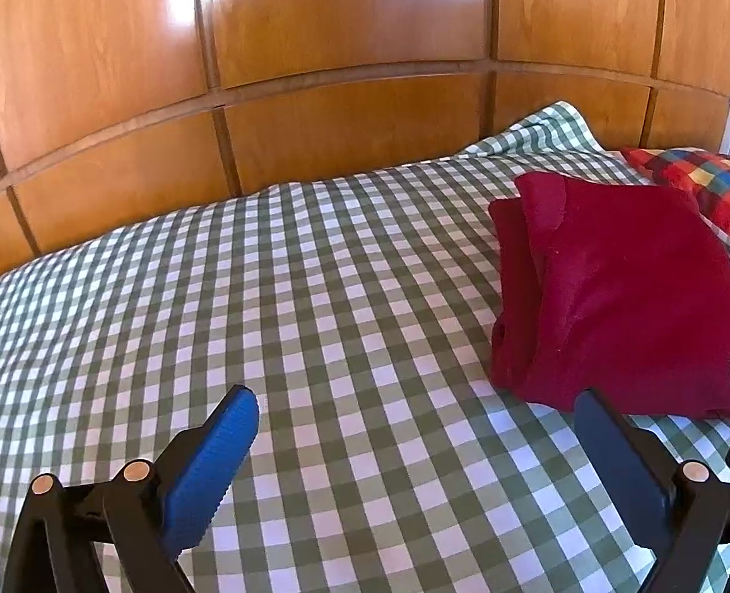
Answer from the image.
Between the surface at (218, 86) and the surface at (449, 571), the object deeper in the scene is the surface at (218, 86).
Between the surface at (551, 429) and the surface at (479, 106), the object deeper in the scene is the surface at (479, 106).
Between the surface at (368, 255) and the surface at (514, 462), the object deeper in the scene is the surface at (368, 255).
The surface at (320, 24) appears at a camera distance of 16.4 inches.
The distance of the surface at (218, 86) from the surface at (320, 24) is about 6.2 inches.
The estimated distance from the surface at (449, 571) to the surface at (514, 462) is 3.1 inches.
